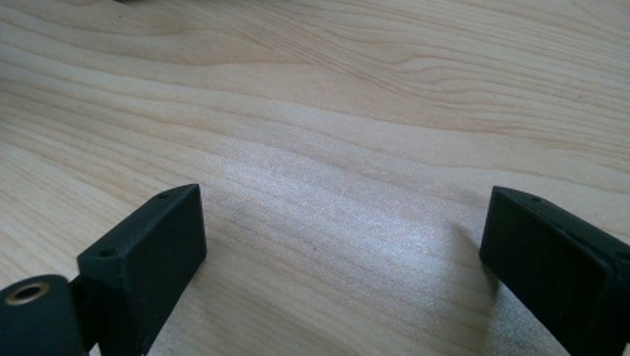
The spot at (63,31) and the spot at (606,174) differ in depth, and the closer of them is the spot at (606,174).
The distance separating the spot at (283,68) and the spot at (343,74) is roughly 3.3 cm.
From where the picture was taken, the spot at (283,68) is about 17.6 cm away.
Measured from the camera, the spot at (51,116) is 16.1 cm away.
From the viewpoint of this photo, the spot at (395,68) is 17.7 cm away.
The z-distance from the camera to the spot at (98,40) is 18.6 cm.
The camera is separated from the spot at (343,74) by 17.4 cm.
